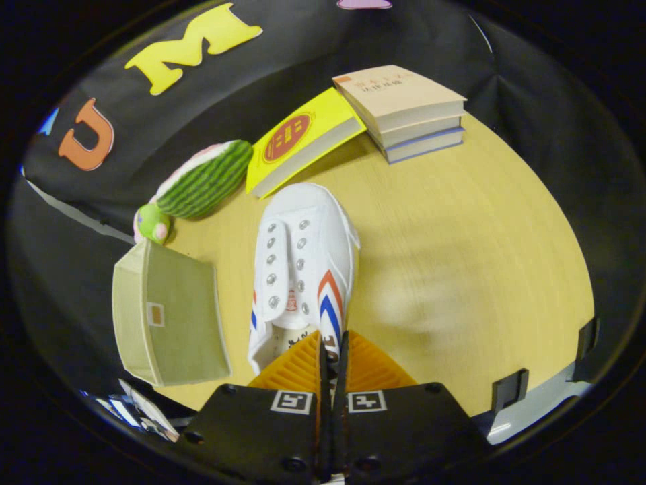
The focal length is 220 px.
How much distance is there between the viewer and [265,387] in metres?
0.07

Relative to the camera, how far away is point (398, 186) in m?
0.34

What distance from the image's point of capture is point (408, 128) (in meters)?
0.27

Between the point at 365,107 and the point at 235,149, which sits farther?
the point at 235,149

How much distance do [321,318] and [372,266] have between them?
7.31 inches

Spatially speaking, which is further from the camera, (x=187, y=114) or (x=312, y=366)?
(x=187, y=114)

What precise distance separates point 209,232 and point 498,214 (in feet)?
1.92

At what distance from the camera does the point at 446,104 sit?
0.22 m

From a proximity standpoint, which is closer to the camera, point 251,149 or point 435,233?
point 435,233

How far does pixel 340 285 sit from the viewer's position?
136 millimetres

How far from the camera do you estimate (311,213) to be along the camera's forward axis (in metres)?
0.17

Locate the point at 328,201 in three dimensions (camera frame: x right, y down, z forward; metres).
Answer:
(0.004, -0.037, 0.167)

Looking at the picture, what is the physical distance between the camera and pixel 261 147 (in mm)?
446

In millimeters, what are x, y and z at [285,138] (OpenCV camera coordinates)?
(-77, -239, 383)

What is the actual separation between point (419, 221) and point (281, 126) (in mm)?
373

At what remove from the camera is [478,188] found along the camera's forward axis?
11.00 inches

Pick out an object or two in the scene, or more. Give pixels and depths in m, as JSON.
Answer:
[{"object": "plush toy", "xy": [202, 182], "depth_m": 0.395}, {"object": "storage box", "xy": [169, 316], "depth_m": 0.252}, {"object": "books", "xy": [405, 111], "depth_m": 0.242}, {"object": "shoe", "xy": [303, 270], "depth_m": 0.150}]

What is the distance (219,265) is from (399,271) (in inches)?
13.60
